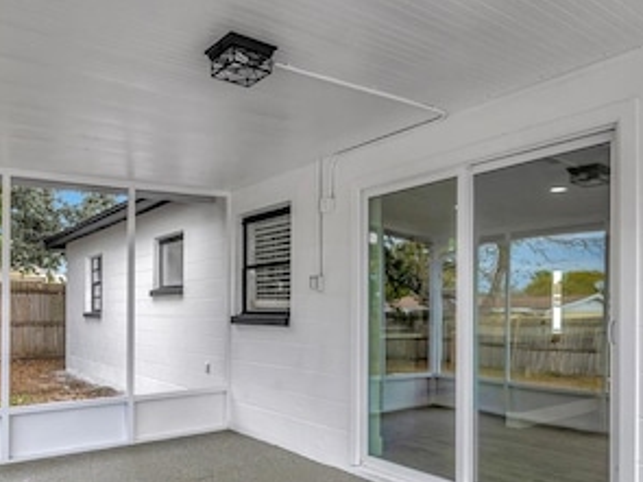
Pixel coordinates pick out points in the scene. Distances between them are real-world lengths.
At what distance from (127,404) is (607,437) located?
13.1 feet

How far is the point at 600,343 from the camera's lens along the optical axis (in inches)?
133

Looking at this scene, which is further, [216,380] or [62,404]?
[216,380]

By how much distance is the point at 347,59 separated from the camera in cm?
313

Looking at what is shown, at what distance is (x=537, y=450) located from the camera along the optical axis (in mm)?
3872

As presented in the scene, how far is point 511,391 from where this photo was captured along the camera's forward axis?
12.8 ft

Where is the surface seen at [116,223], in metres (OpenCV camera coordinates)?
(-2.49, -0.18, 7.28)

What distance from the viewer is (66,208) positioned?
23.0 ft

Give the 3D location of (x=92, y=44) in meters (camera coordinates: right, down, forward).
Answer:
(-1.06, -0.88, 2.87)

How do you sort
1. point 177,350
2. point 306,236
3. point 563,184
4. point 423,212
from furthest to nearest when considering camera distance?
point 177,350, point 306,236, point 423,212, point 563,184

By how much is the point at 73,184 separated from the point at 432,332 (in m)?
3.43

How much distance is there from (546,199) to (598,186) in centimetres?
36

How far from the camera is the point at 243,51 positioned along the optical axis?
287 cm

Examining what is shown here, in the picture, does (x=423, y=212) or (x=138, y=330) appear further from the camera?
(x=138, y=330)

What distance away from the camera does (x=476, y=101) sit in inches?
148

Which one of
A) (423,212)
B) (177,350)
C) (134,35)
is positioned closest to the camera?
(134,35)

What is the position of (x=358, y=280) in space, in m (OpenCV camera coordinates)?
(0.28, 0.32, 4.60)

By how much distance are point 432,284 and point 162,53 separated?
2272mm

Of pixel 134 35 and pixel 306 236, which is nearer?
pixel 134 35

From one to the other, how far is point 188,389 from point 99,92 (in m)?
3.45

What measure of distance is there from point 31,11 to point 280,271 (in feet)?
10.8

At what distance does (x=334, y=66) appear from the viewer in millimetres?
3201

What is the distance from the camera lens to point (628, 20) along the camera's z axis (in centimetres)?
280
